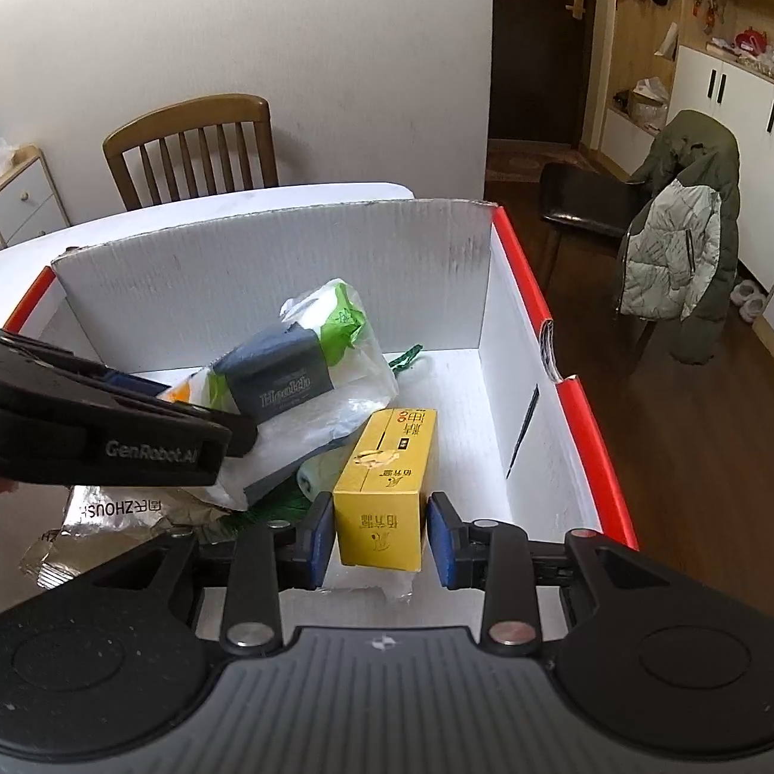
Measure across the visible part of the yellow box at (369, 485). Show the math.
Physical size ≈ 2.7 cm
Opposite edges: (336, 482), (423, 491)
Size in the image = √((423 - 336)² + (491 - 482)²) = 87 px
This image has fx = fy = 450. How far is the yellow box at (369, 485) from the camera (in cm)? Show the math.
Distance = focal length × physical size / size in the image = 450 × 2.7 / 87 = 14.0 cm
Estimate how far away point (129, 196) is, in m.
0.950
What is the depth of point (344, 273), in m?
0.248
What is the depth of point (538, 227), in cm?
183.3
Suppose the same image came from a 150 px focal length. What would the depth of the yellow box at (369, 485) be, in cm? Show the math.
Distance = focal length × physical size / size in the image = 150 × 2.7 / 87 = 4.7 cm
